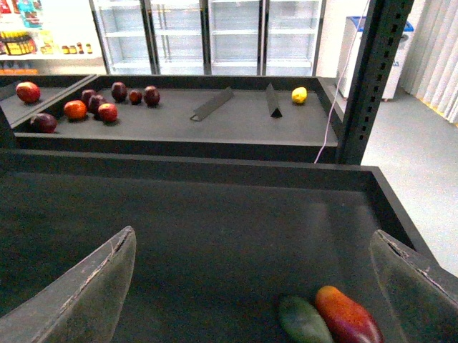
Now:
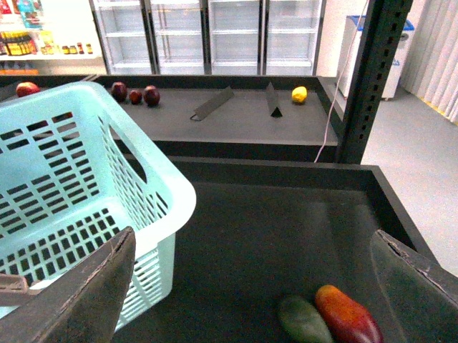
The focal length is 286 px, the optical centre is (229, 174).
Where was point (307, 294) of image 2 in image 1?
[307, 295]
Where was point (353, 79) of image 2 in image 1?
[354, 80]
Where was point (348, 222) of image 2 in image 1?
[348, 223]
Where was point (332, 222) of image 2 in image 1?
[332, 223]
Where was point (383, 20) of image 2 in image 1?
[384, 21]
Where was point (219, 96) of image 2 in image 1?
[219, 96]
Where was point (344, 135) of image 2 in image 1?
[344, 136]
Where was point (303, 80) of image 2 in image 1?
[302, 81]
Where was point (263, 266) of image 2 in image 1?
[263, 266]
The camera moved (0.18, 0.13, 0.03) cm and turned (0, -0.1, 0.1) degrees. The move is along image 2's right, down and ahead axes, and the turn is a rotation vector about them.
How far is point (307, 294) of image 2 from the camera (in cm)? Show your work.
Match in image 1: (307, 295)
Lens distortion: small
Without the rotation = (307, 295) rotated by (0, 0.1, -0.1) degrees = (308, 295)
Parallax in x = 308 - 307 = 1 px, too small to triangulate
Depth by eye ≈ 52.3 cm
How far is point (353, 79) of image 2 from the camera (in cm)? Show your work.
Match in image 1: (354, 80)
Lens distortion: small
Without the rotation = (354, 80) rotated by (0, 0.1, -0.1) degrees = (354, 80)
Parallax in x = 354 - 353 = 1 px, too small to triangulate
Depth by eye ≈ 70.4 cm
